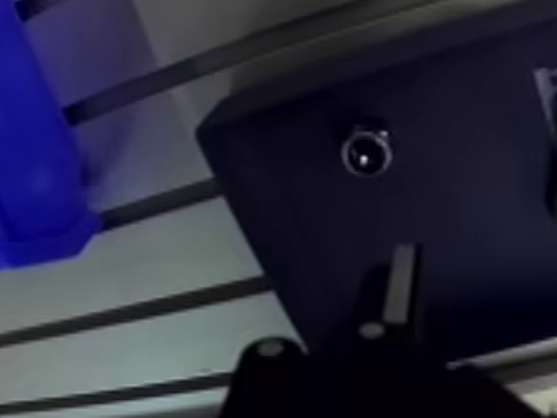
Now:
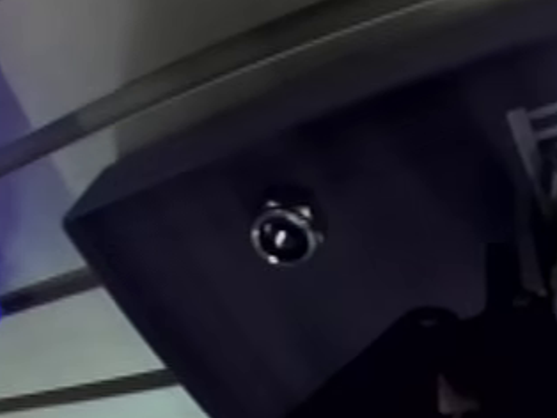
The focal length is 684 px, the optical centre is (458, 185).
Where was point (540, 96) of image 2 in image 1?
out of view
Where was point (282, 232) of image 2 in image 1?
[365, 151]
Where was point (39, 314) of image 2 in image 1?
[127, 232]
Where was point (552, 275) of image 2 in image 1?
out of view
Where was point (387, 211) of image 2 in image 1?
[442, 141]
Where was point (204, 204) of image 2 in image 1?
[301, 131]
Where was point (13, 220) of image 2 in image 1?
[122, 146]
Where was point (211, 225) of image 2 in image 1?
[304, 148]
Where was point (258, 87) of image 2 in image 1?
[353, 44]
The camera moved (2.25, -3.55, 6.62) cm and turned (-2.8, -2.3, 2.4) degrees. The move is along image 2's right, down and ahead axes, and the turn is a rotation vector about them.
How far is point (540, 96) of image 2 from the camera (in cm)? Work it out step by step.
Match in image 1: out of view, so can't triangulate
Depth by eye ≈ 16.7 cm
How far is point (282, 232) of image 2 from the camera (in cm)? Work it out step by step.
Match in image 1: (365, 151)
Lens distortion: small
With the camera's turn undone = (365, 151) rotated by (2.8, 2.3, -2.4) degrees = (391, 121)
Parallax in y = 121 - 232 = -111 px
Pixels from centre = 121 - 185 = -64 px
Depth = (focal length · move down - pixels from centre · move ahead) / parallax = (684 · (-3.55) - (-64) · 6.62) / (-111) = (-2428.2 - (-423.68)) / (-111) = -2004.52 / (-111) = 18.1 cm
